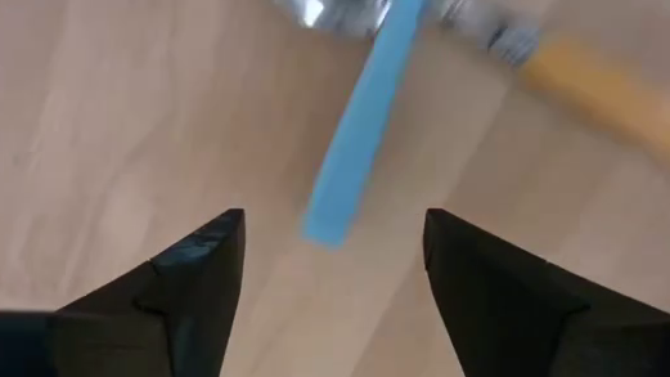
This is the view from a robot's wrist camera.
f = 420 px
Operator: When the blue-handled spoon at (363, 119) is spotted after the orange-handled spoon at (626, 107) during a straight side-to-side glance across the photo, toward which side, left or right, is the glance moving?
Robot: left
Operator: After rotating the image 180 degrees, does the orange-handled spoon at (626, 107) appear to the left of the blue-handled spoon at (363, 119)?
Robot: yes
